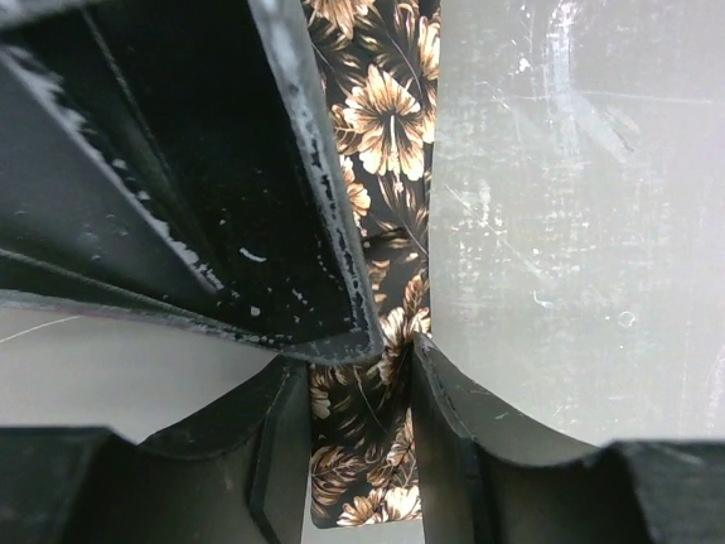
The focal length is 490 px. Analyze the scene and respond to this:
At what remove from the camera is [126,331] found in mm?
160

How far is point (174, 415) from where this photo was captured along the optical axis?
0.165m

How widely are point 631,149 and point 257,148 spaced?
0.411 feet

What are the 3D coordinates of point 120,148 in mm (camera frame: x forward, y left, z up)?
(62, 31, 16)

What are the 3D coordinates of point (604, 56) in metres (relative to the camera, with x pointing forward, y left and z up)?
(0.142, -0.070, 0.062)

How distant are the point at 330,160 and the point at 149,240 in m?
0.029

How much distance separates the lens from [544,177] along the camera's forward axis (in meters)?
0.148

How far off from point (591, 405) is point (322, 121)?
5.55 inches

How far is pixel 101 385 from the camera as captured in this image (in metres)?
0.164

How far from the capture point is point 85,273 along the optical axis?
0.072 meters

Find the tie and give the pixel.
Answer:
(383, 143)

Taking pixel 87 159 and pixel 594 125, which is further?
pixel 594 125

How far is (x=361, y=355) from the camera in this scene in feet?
0.329

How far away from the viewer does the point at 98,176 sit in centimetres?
6.4

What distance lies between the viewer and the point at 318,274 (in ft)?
0.274

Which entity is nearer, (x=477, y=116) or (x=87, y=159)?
(x=87, y=159)

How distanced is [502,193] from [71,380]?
0.154m

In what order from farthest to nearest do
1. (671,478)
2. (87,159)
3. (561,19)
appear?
(561,19), (87,159), (671,478)
